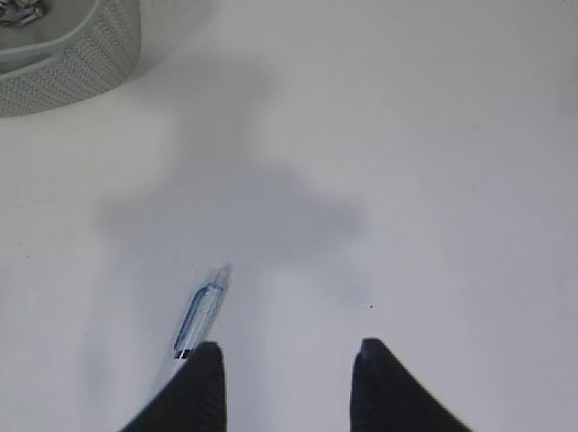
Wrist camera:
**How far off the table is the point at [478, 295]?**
0cm

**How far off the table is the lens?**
36cm

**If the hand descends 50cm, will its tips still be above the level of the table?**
no

